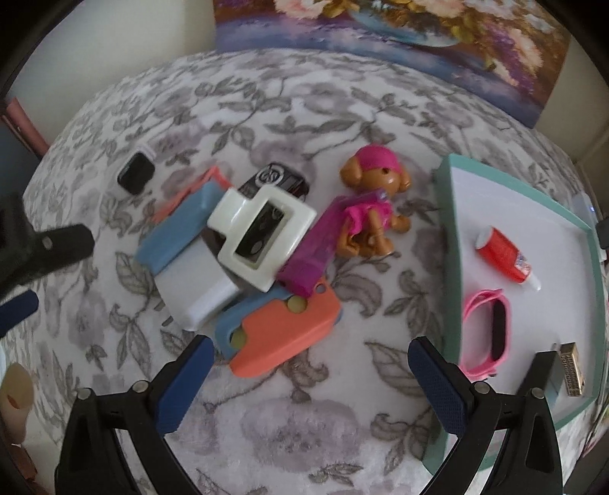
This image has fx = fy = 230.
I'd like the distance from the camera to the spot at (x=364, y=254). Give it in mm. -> Approx. 144 millimetres.
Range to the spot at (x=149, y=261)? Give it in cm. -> Approx. 10.9 centimetres.
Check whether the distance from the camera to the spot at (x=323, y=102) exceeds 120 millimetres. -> Yes.
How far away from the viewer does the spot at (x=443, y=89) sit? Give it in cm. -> Approx. 22.2 centimetres.
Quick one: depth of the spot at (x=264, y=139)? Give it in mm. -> Approx. 181 millimetres.
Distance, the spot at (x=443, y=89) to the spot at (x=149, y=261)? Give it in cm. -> Approx. 39.9 centimetres.
